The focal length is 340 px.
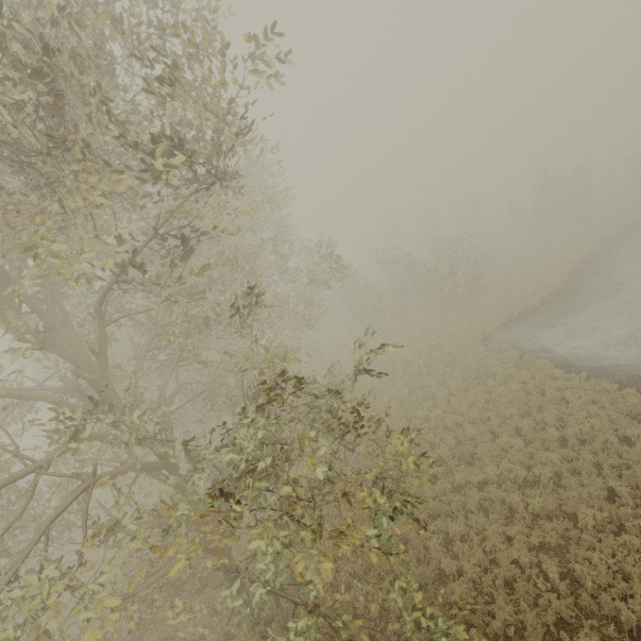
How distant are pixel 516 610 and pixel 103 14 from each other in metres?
14.0

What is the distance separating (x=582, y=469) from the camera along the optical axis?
11.5 meters

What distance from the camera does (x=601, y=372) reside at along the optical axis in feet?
50.5

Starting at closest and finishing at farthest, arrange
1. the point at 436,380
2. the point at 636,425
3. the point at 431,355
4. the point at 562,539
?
the point at 562,539 < the point at 636,425 < the point at 436,380 < the point at 431,355

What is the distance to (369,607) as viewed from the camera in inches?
396

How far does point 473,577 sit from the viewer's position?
9809 millimetres

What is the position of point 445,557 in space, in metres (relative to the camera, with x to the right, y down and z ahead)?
(3.97, 7.49, 10.77)

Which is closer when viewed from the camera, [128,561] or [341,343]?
[128,561]

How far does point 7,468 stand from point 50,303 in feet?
12.1

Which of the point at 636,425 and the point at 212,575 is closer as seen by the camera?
the point at 636,425

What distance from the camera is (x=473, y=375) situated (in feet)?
60.8

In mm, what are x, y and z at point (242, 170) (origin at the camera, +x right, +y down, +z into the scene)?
(-4175, -8078, 18302)

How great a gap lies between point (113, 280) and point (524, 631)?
1246 centimetres

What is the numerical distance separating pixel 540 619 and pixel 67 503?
1122cm

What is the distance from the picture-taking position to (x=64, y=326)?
8167 mm

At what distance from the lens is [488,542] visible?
33.3 feet

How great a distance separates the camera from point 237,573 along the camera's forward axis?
909cm

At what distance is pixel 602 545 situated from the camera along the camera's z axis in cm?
916

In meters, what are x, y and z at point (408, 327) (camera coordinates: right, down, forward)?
(7.01, 0.58, 27.03)

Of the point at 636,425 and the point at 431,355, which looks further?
the point at 431,355

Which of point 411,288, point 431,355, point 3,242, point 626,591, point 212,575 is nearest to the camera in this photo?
point 3,242
